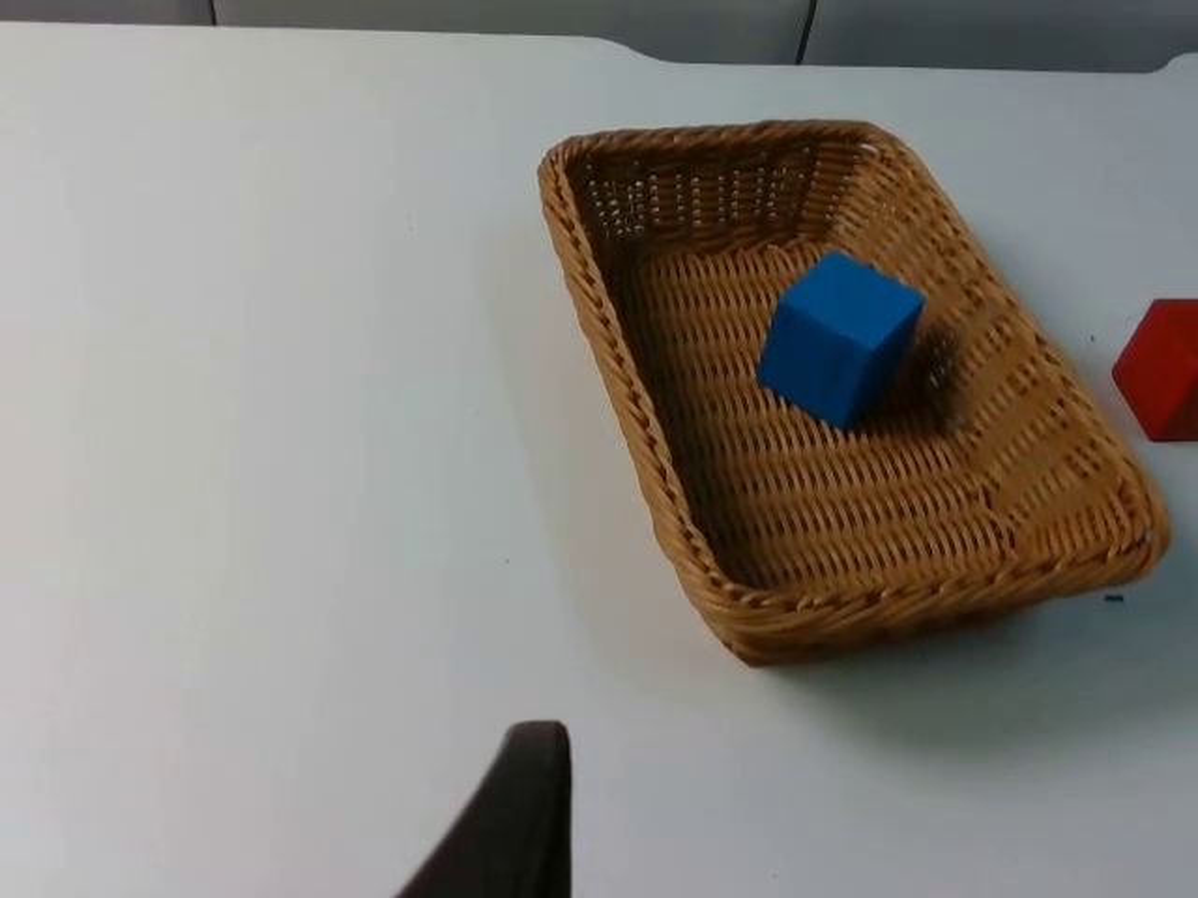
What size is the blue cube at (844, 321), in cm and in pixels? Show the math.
Physical size ~ 6.9 cm
Opposite edges: (801, 407), (871, 270)
Size in the image = sqrt((871 - 801)**2 + (407 - 270)**2) = 154 px
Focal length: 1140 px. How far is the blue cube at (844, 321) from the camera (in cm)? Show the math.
Distance = focal length * physical size / size in the image = 1140 * 6.9 / 154 = 51.1 cm
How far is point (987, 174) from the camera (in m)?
0.707
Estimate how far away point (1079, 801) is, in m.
0.438
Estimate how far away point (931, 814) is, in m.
0.429
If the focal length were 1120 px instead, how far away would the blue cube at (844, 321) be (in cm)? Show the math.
Distance = focal length * physical size / size in the image = 1120 * 6.9 / 154 = 50.2 cm
